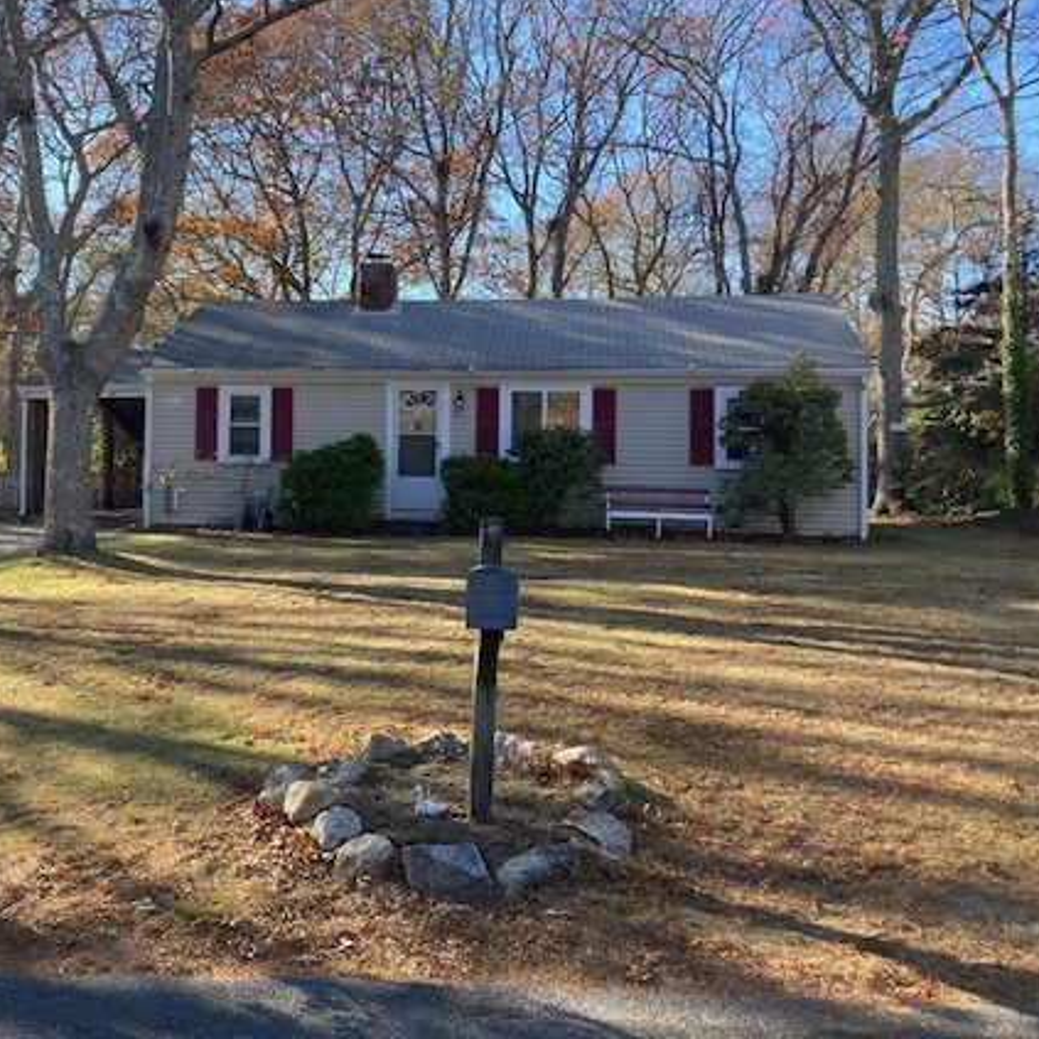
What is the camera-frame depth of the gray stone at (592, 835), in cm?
405.9
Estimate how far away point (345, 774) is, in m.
4.508
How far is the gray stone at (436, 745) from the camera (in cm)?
483.0
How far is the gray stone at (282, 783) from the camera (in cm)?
455.5
